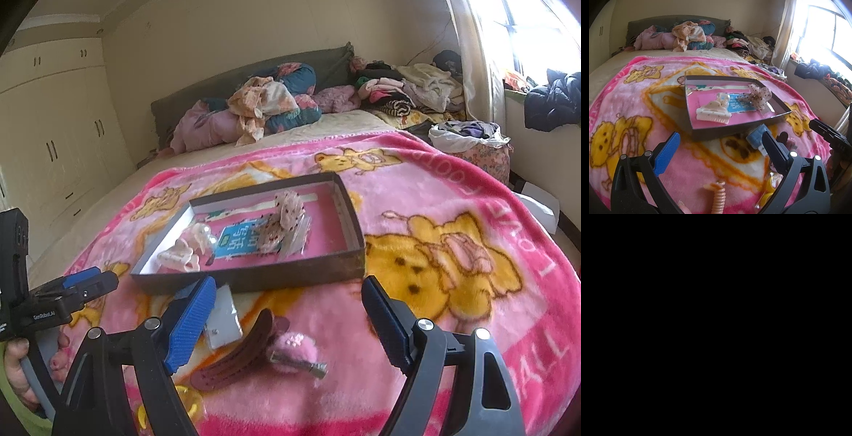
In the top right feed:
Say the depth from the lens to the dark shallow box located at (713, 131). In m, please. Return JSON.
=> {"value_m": 0.177}
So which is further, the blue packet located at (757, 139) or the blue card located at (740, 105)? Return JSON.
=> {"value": "blue card"}
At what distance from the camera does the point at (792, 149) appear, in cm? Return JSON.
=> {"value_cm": 19.2}
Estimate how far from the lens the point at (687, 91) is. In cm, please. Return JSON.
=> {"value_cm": 31.0}
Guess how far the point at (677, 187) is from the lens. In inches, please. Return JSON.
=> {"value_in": 4.3}
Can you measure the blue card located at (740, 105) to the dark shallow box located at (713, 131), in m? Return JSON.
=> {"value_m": 0.148}
